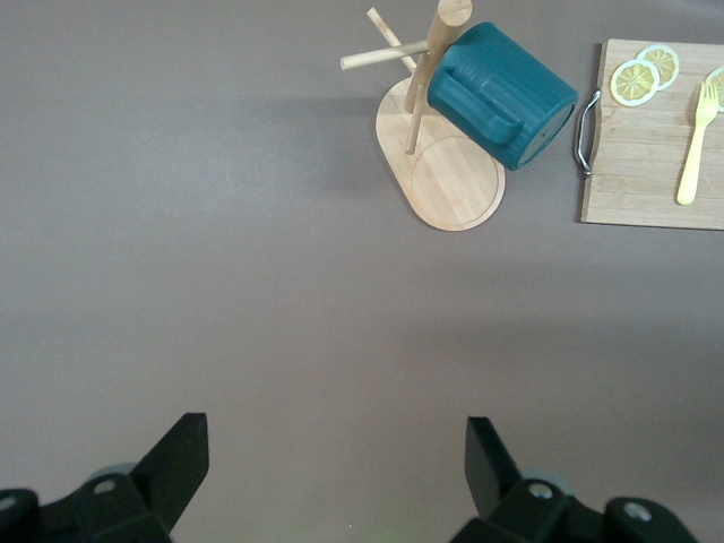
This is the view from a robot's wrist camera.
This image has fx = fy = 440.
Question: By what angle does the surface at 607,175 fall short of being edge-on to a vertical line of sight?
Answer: 89°

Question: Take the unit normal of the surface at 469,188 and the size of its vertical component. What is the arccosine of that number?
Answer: 0°

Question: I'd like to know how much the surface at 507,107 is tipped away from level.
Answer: 11°

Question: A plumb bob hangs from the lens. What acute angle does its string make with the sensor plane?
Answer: 82°

